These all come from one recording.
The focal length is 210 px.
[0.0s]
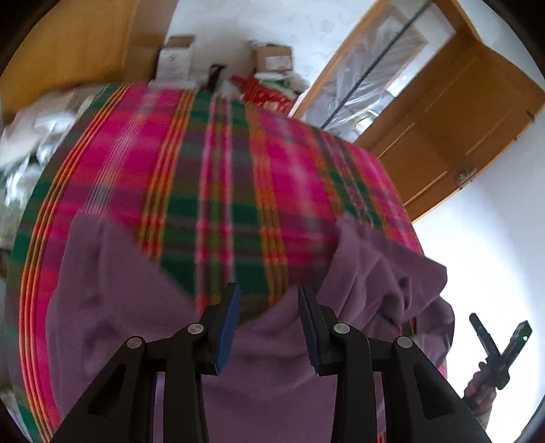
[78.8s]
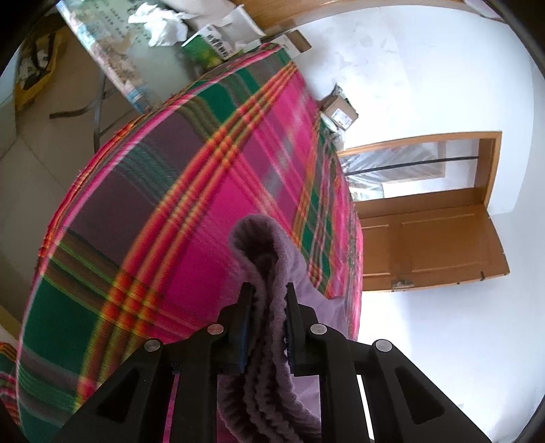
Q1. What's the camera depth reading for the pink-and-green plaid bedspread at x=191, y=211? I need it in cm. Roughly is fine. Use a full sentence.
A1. In camera coordinates, the pink-and-green plaid bedspread at x=191, y=211 has a depth of 13 centimetres.

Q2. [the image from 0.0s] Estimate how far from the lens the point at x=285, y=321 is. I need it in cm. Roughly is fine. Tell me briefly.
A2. The depth of the point at x=285, y=321 is 19 centimetres.

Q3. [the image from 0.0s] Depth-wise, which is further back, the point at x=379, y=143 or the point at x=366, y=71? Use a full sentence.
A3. Between the point at x=379, y=143 and the point at x=366, y=71, the more distant from the lens is the point at x=379, y=143.

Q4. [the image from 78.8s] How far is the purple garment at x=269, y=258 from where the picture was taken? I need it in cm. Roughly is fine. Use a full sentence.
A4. The purple garment at x=269, y=258 lies at roughly 12 centimetres from the camera.

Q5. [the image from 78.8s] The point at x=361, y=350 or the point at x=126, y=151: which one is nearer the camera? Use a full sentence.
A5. Comparing how far the point at x=361, y=350 and the point at x=126, y=151 are from the camera, the nearer is the point at x=361, y=350.

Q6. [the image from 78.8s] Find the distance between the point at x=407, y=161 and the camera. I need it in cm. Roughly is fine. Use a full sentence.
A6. The distance between the camera and the point at x=407, y=161 comes out to 160 centimetres.

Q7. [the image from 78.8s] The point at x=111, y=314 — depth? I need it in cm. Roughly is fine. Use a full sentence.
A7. The point at x=111, y=314 lies at roughly 8 centimetres from the camera.

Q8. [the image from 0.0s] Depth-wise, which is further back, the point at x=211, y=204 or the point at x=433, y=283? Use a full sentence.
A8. Of the point at x=211, y=204 and the point at x=433, y=283, the camera is farther from the point at x=433, y=283.

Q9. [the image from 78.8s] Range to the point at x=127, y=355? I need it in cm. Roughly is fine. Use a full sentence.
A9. By my estimate, the point at x=127, y=355 is 8 centimetres from the camera.

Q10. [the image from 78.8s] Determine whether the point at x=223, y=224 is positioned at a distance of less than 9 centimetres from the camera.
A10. no

